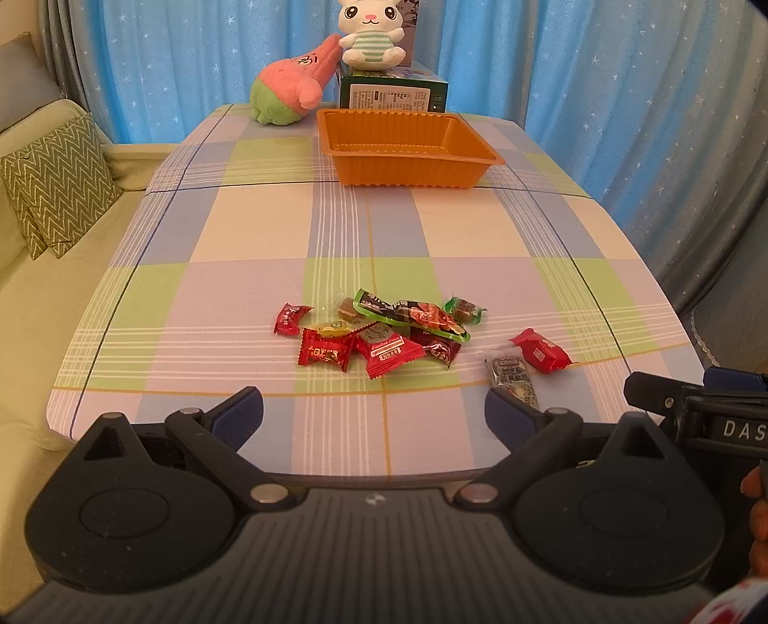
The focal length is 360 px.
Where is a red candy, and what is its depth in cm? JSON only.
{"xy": [286, 326], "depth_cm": 33.2}
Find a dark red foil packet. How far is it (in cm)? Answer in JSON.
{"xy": [316, 349], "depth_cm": 31.6}
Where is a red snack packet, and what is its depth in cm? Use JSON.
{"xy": [385, 349], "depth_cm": 29.9}
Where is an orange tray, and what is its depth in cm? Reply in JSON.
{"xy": [372, 159], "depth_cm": 46.8}
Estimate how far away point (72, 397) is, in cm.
25.8
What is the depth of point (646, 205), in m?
0.965
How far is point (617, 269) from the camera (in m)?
0.461
